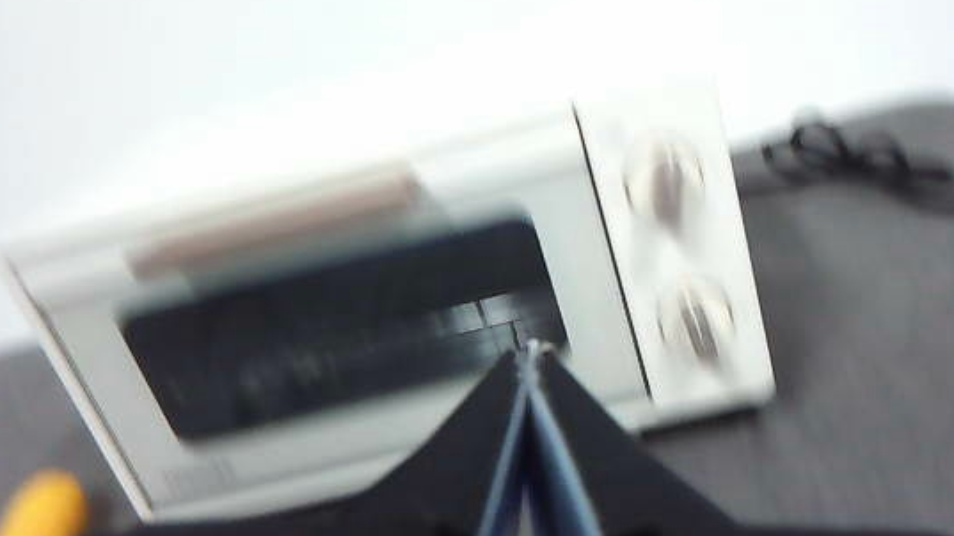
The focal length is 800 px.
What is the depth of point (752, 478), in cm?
40.8
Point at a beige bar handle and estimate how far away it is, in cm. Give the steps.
Pixel: (384, 189)
Opposite edges: (129, 262), (416, 181)
Size in the image = sqrt((416 - 129)^2 + (262 - 181)^2) = 298 px
Actual size: about 14.6 cm
Depth = focal length * actual size / size in the image = 800 * 14.6 / 298 = 39.2 cm
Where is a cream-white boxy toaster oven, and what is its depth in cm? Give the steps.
Pixel: (262, 346)
Opposite edges: (64, 384), (742, 234)
Size in the image = sqrt((742 - 64)^2 + (384 - 234)^2) = 694 px
Actual size: about 36.2 cm
Depth = focal length * actual size / size in the image = 800 * 36.2 / 694 = 41.7 cm
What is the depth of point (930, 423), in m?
0.41
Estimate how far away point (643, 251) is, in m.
0.40
